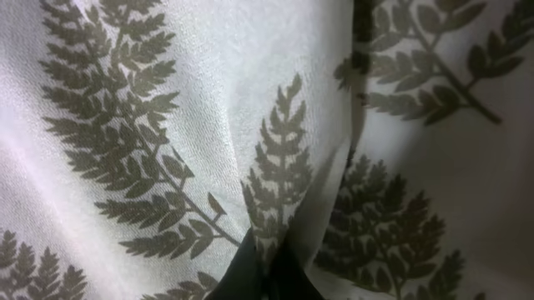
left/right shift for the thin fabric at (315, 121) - 1.3 centimeters to the right
